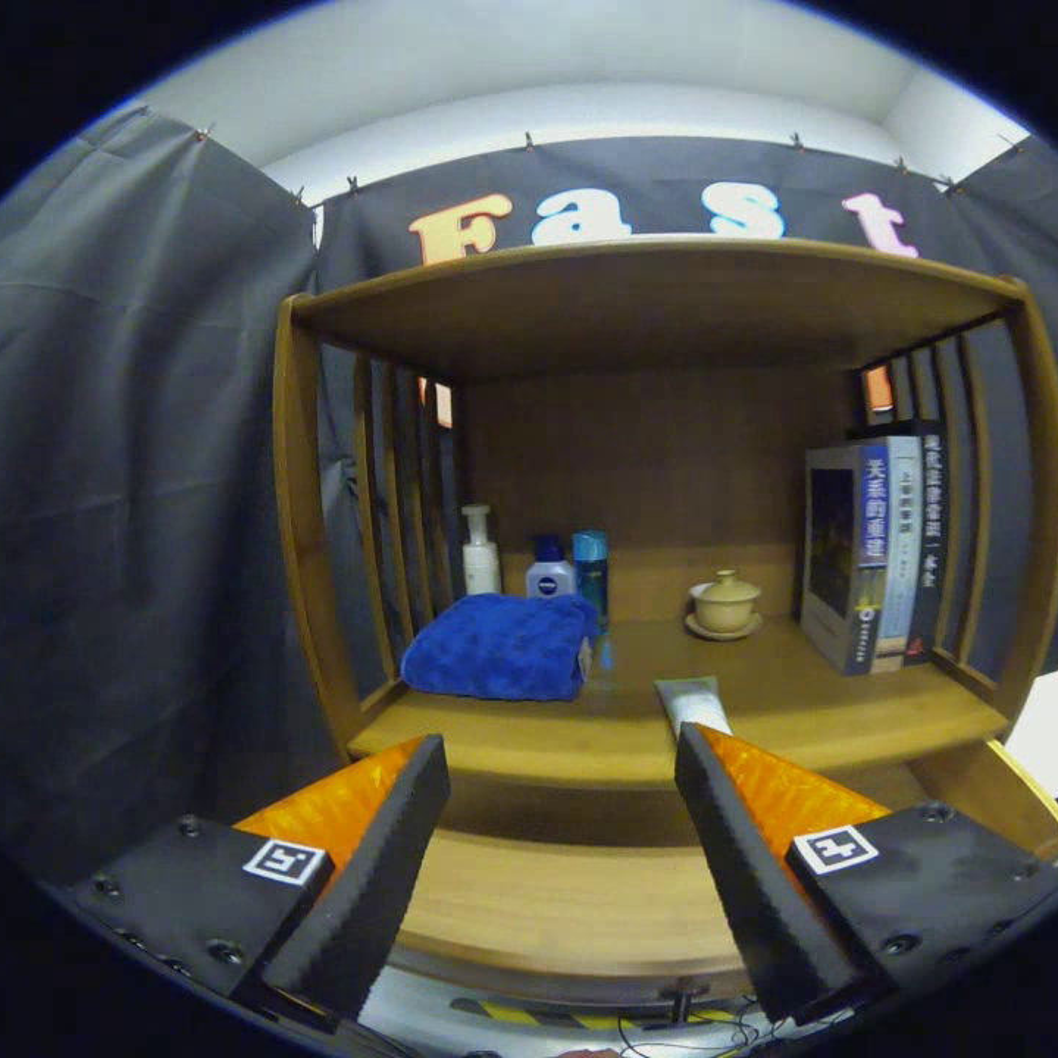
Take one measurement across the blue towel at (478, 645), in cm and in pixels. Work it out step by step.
Physical size ~ 16.9 cm
Opposite edges: (412, 643), (580, 649)
Apparent size = sqrt((580 - 412)**2 + (649 - 643)**2) = 168 px
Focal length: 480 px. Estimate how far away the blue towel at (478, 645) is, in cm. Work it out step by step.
Distance = focal length * physical size / apparent size = 480 * 16.9 / 168 = 48.3 cm
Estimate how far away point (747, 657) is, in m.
0.502
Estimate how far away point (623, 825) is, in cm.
39.2
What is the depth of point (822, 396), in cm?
56.3
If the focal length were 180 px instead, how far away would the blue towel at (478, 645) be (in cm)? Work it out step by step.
Distance = focal length * physical size / apparent size = 180 * 16.9 / 168 = 18.1 cm
